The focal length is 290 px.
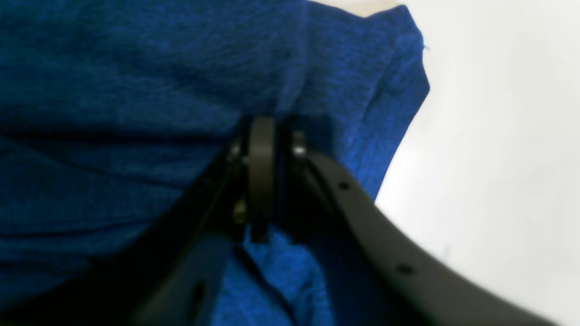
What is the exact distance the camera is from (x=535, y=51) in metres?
0.13

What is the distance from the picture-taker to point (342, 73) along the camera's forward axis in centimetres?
12.1

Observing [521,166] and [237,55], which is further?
[521,166]

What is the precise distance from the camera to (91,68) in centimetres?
11.4

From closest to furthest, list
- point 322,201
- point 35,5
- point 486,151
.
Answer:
point 322,201 → point 35,5 → point 486,151

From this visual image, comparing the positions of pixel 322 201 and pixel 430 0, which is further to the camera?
pixel 430 0

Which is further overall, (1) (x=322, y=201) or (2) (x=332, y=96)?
(2) (x=332, y=96)

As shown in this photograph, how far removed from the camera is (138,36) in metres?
0.11

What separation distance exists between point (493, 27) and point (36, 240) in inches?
8.80

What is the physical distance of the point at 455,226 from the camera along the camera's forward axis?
161mm

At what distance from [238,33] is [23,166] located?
110 millimetres

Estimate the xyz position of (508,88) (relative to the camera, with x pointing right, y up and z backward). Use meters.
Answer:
(0.099, 0.034, -0.138)

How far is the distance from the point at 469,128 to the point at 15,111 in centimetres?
20.1

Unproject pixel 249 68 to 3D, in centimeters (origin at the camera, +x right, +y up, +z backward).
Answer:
(-1.7, 3.9, -11.9)

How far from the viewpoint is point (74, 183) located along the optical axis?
0.12 meters

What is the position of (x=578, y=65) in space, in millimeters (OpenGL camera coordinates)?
(130, 44, -137)

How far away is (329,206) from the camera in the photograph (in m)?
0.08

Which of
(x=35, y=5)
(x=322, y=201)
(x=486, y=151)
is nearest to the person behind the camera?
(x=322, y=201)

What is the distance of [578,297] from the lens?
18.6 centimetres

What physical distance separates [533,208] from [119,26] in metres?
0.22

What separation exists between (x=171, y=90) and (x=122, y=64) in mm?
22

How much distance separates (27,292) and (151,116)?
103 millimetres

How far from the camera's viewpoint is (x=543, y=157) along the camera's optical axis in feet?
0.50
